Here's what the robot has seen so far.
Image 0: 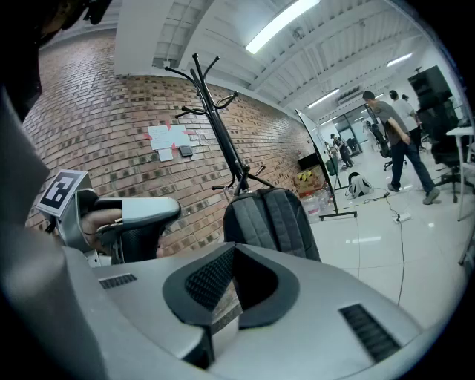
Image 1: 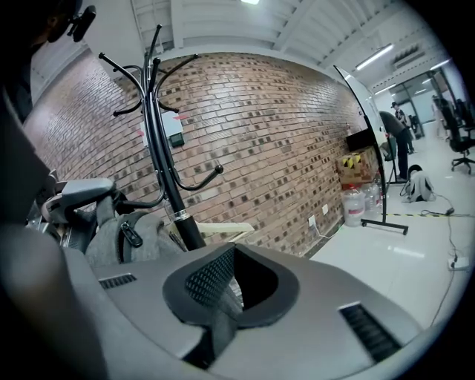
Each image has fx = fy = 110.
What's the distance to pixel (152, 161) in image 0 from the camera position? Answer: It's roughly 0.60 m from the lens.
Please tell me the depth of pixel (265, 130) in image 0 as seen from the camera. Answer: Somewhere near 1.53 m.
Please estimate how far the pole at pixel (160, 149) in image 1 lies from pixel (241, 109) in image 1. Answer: They're about 0.76 m apart.
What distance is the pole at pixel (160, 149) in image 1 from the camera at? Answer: The depth is 0.23 m.
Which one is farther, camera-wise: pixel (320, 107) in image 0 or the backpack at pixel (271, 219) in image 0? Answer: The more distant is pixel (320, 107) in image 0.
